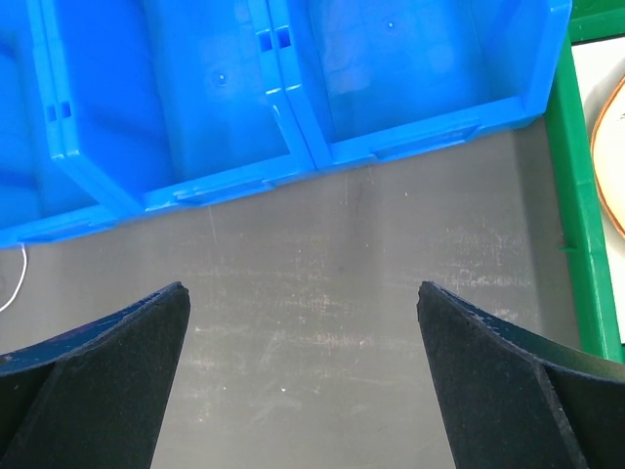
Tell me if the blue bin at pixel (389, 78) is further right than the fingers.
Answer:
yes
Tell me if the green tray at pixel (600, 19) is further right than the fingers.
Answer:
yes
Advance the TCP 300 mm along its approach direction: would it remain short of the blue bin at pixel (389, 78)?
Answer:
no
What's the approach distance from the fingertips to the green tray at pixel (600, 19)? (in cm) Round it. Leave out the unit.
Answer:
22
